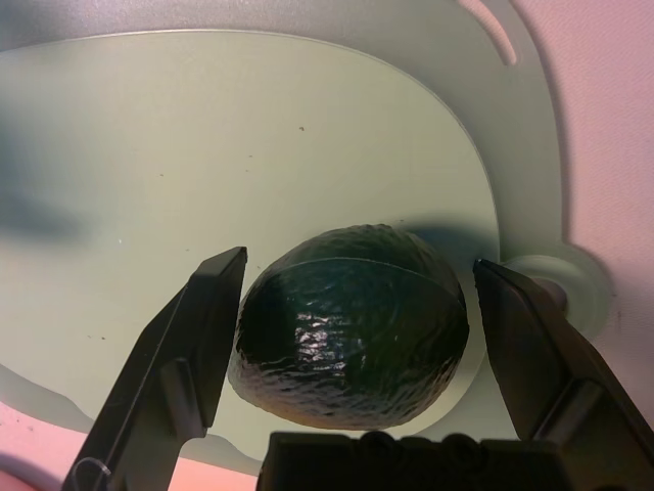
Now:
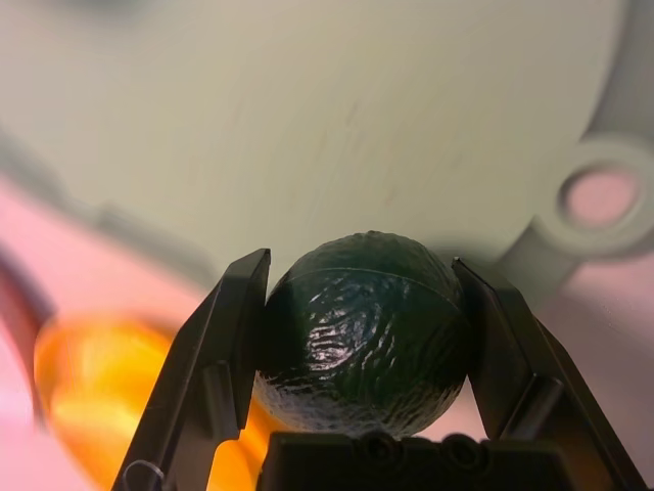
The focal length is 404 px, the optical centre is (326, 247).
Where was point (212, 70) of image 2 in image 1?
[185, 262]
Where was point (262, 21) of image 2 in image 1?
[215, 218]
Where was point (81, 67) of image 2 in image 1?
[76, 280]
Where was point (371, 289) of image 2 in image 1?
moved
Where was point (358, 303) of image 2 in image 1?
moved
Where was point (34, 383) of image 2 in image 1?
out of view
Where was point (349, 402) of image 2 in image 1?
on the gripper
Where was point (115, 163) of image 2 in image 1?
[122, 352]
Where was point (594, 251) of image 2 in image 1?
hidden
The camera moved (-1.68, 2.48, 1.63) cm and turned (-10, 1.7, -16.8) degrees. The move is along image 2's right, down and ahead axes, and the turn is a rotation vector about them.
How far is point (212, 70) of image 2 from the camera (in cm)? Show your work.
In image 1: (185, 262)
Lens distortion: small
Without the rotation = (185, 262) rotated by (10, -1.7, 16.8) degrees = (181, 147)
Shift in y = 147 - 70 = 77 px
Pixels from centre = 147 - 247 = -100 px
Depth = (focal length * move down - pixels from centre * move ahead) / shift = (404 * 2.48 - (-100) * 1.63) / 77 = (1001.92 - (-163)) / 77 = 1164.92 / 77 = 15.1 cm
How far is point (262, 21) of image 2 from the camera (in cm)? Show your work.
In image 1: (215, 218)
Lens distortion: small
Without the rotation = (215, 218) rotated by (10, -1.7, 16.8) degrees = (222, 111)
Shift in y = 111 - 21 = 90 px
Pixels from centre = 111 - 247 = -136 px
Depth = (focal length * move down - pixels from centre * move ahead) / shift = (404 * 2.48 - (-136) * 1.63) / 90 = (1001.92 - (-221.68)) / 90 = 1223.6 / 90 = 13.6 cm
